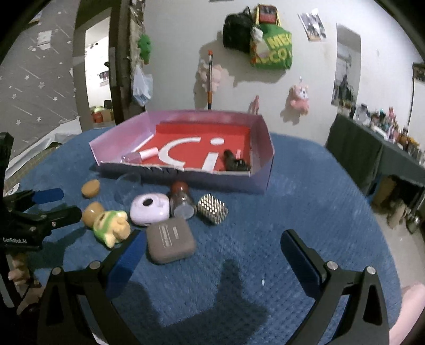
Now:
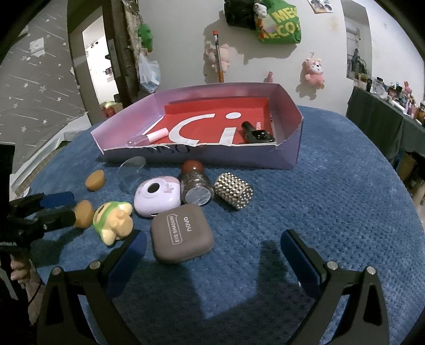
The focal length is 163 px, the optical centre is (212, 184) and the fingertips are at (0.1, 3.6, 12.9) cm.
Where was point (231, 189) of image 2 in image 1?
[210, 208]
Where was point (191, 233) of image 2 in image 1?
[179, 240]
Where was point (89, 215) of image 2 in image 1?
[88, 220]
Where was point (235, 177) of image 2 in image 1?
[214, 198]
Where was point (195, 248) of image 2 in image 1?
[181, 252]
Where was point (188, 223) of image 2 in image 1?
[176, 232]
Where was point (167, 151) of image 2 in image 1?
[158, 171]
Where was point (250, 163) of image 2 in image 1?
[227, 187]
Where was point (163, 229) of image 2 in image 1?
[156, 235]
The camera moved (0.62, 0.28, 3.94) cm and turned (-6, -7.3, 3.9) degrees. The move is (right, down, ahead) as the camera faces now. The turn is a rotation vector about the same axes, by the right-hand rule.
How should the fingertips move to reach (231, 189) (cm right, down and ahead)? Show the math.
Same point in image 1: (210, 208)
Lens distortion: small
With the camera's turn undone = (210, 208) rotated by (6, 7.3, -3.9) degrees = (232, 190)
Disparity in x = 232 - 231 = 1 px, too small to triangulate
Depth by eye ~ 14.4 cm
Right of the camera = (x - centre x) * depth / focal length = (231 - 212) * 14.4 / 163 = 1.7 cm
Down from the camera = (y - centre y) * depth / focal length = (189 - 184) * 14.4 / 163 = 0.4 cm
From the fingertips = (right, down, depth) - fingertips = (1.7, 0.4, 14.4) - (0.1, 3.6, 12.9) = (1.6, -3.2, 1.5) cm
Would the fingertips close on that exact spot? no
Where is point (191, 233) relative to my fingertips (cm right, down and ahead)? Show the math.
Same point in image 1: (179, 240)
Lens distortion: too large to triangulate
Depth by eye ~ 11.9 cm
Right of the camera ~ -1.6 cm
Down from the camera ~ 3.8 cm
From the fingertips = (right, down, depth) - fingertips = (-1.6, 3.8, 11.9) - (0.1, 3.6, 12.9) = (-1.7, 0.2, -1.0) cm
Would the fingertips close on that exact spot? yes
